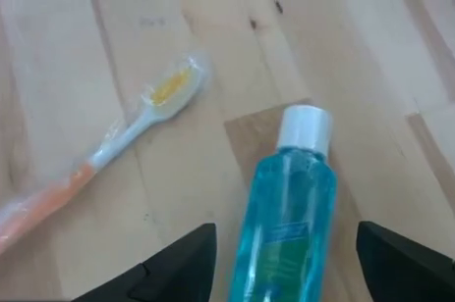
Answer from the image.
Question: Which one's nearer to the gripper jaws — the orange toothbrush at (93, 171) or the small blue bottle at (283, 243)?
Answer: the small blue bottle

